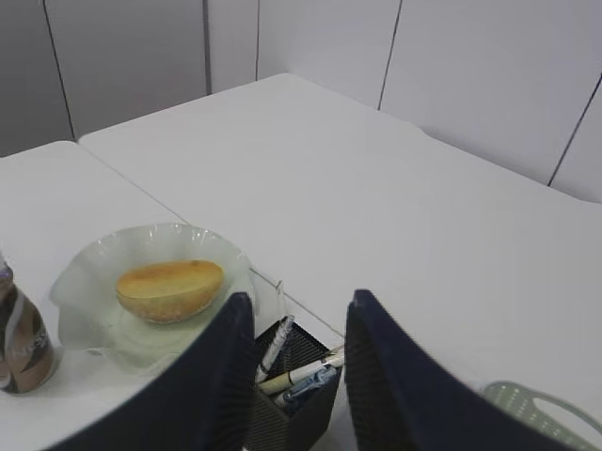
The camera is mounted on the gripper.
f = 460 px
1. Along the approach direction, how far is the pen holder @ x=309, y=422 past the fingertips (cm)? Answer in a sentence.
Counting only the direction the gripper points, the pen holder @ x=309, y=422 is ahead of the jaw tips by 19.3 cm.
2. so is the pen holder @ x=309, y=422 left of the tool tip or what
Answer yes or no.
No.
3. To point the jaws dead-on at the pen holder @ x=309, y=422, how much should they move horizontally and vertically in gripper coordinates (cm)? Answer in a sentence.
The sideways and vertical offset from the gripper's axis to the pen holder @ x=309, y=422 is 1.3 cm to the right and 26.8 cm down.
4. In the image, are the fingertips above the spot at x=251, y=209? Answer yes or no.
No.
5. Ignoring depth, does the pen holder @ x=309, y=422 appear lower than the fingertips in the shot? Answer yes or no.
Yes.
